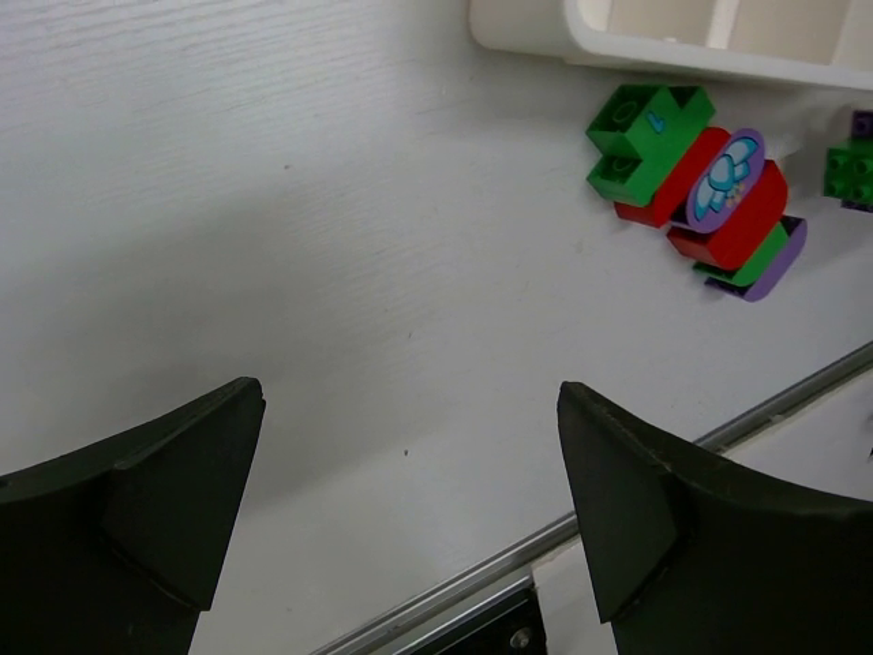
Would light from a torch held at the green brick at (x=647, y=126) have to travel right or left across the picture to reach the purple studded brick at (x=795, y=225)?
a: right
b: left
Answer: a
Scanning the image left to right, which of the purple studded brick at (x=795, y=225) or the green brick at (x=647, y=126) would the arm reach last?
a: the green brick
b: the purple studded brick
Answer: b
